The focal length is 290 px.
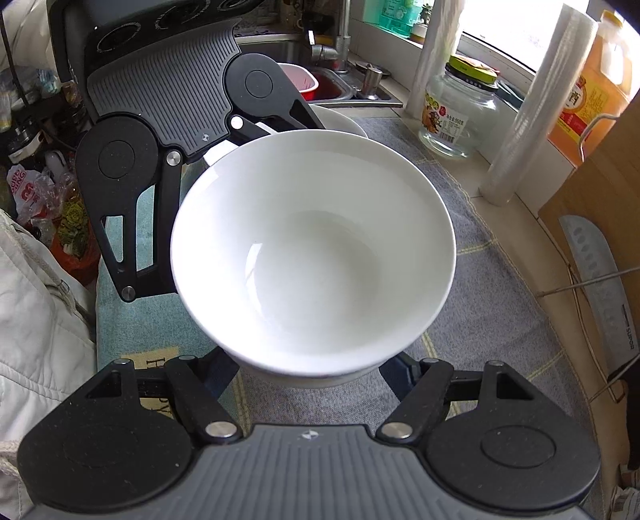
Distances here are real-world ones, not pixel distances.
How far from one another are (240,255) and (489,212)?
34.3 cm

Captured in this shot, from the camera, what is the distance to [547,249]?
31.4cm

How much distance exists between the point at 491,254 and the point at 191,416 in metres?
0.332

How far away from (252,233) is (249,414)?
5.28 inches

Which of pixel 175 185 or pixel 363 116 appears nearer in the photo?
pixel 175 185

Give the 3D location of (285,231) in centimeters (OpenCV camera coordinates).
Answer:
(-1.2, -2.0, 14.4)

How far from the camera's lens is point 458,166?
38.5 centimetres

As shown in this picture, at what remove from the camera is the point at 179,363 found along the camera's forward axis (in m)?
0.090

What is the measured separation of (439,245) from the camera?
0.106m

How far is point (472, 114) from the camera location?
12.48 inches

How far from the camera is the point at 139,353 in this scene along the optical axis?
209 mm

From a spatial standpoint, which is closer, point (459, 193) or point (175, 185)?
point (175, 185)

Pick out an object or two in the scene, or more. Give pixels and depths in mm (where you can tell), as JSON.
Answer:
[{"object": "orange oil jug", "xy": [592, 80]}, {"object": "glass jar", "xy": [460, 116]}, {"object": "sink", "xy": [332, 84], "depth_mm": 522}]

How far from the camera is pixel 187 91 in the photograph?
121mm

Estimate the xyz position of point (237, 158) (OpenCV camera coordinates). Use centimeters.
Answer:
(-3.2, -5.1, 12.2)

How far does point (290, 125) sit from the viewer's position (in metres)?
0.162

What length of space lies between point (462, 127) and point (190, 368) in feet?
1.395

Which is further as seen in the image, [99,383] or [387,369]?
[387,369]
